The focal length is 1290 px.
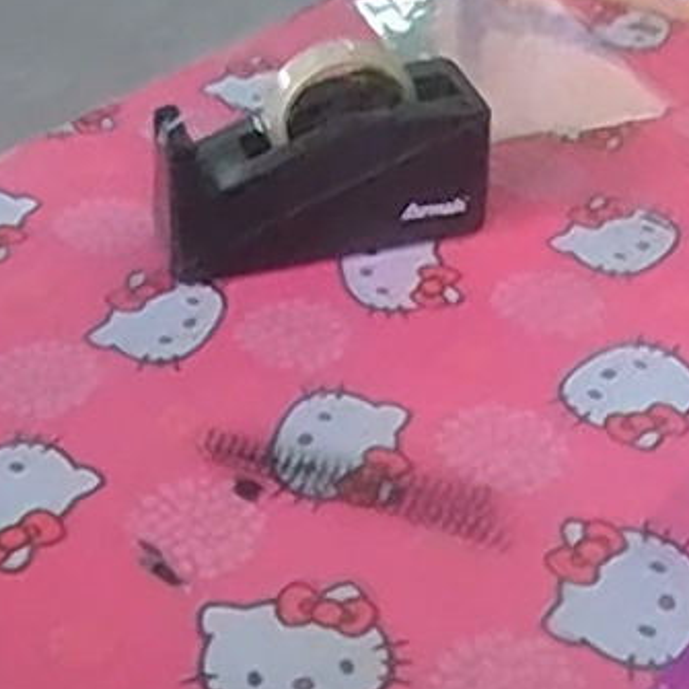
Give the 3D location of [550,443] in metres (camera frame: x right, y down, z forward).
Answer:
(0.109, 0.052, 0.686)

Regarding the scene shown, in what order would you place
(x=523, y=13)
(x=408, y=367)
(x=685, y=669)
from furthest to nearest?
1. (x=523, y=13)
2. (x=408, y=367)
3. (x=685, y=669)

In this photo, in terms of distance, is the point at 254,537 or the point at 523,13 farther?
the point at 523,13

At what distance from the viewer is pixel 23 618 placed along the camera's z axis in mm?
595

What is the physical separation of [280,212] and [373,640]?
303 millimetres

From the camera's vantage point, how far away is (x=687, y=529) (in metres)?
0.634

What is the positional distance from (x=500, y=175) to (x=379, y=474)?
304mm

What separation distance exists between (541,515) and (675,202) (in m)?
0.315

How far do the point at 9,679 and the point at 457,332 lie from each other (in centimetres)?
32.6

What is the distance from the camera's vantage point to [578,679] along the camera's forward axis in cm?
56.6

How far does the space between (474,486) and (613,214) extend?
0.280 meters

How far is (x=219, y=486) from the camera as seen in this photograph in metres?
0.661

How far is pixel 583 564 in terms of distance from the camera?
616 mm

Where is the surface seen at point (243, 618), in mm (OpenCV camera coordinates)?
(-46, 124, 595)

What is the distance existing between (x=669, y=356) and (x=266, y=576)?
0.276 m

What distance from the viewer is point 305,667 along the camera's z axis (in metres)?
0.573

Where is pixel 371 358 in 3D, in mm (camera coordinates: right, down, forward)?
(16, 8, 745)

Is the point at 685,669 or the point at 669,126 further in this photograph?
the point at 669,126

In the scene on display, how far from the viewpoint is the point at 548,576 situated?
612 millimetres

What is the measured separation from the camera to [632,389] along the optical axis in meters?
0.716

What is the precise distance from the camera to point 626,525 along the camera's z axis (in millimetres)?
636

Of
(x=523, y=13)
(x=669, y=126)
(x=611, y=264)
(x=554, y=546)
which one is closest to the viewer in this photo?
(x=554, y=546)

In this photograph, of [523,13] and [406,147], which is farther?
[523,13]
